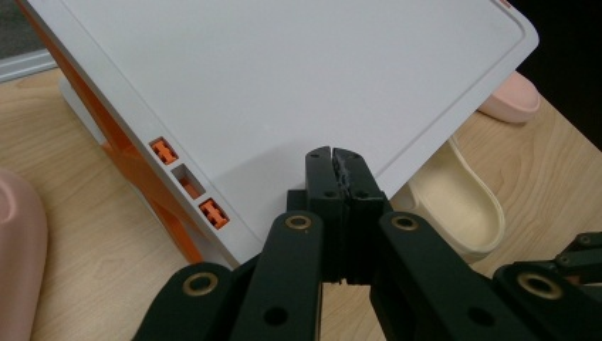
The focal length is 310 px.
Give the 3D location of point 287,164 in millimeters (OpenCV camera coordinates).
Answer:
(-4, -2, 103)

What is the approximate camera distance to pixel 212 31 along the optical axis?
12.7 cm

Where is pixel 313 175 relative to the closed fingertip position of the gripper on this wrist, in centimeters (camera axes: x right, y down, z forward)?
(-0.7, -0.5, -2.4)

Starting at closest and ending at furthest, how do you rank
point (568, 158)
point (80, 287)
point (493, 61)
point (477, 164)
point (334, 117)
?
point (334, 117) → point (493, 61) → point (80, 287) → point (477, 164) → point (568, 158)

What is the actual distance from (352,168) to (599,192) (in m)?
0.516

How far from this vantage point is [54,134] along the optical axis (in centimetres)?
26.1

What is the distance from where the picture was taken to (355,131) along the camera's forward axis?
12.7 centimetres

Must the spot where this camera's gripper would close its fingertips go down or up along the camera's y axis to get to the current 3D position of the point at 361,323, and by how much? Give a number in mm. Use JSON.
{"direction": "down", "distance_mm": 123}

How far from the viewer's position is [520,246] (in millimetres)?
341

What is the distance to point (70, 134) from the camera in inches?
10.40

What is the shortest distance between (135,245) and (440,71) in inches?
9.60

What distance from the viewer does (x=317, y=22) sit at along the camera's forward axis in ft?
0.481

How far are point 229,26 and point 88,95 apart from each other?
71mm

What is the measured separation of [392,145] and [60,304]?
0.800ft

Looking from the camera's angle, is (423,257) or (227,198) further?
(227,198)

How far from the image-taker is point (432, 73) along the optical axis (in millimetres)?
155

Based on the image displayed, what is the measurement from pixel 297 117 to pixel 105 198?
0.208 meters

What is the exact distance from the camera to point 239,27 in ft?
0.433

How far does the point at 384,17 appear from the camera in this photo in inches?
6.41

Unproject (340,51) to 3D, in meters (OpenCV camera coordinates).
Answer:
(0.019, -0.055, 0.143)

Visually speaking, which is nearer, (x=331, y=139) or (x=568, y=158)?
(x=331, y=139)

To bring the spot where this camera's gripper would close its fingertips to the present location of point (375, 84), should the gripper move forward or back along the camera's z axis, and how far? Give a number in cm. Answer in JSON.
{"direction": "forward", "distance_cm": 2.8}

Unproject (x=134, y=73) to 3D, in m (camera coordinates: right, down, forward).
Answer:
(-0.060, -0.035, 0.110)

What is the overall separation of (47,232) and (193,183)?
0.662 feet

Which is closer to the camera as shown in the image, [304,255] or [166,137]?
[304,255]

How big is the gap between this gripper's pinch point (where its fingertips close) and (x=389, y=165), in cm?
2.4

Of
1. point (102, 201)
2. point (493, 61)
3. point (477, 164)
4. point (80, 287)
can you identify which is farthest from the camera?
point (477, 164)
